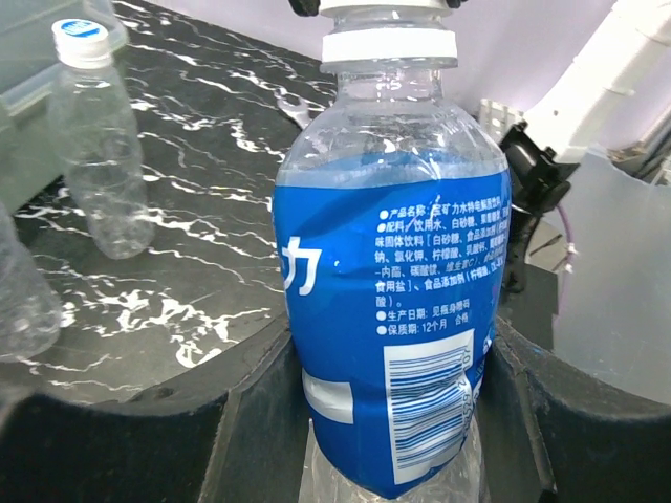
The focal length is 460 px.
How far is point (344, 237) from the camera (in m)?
0.089
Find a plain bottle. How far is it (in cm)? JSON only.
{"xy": [95, 126], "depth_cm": 33.4}
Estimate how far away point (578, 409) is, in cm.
6.1
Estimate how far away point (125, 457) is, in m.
0.050
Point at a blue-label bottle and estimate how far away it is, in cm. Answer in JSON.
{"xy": [394, 304], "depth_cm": 9.0}
